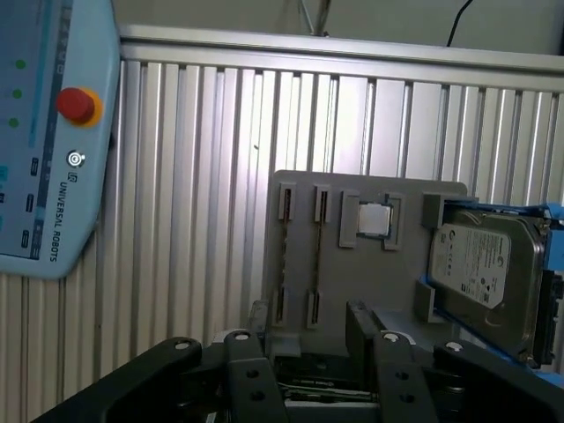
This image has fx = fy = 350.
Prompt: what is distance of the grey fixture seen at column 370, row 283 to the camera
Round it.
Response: 15 inches

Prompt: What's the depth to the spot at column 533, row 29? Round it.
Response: 15 inches

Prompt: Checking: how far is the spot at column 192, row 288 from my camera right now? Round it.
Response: 15 inches

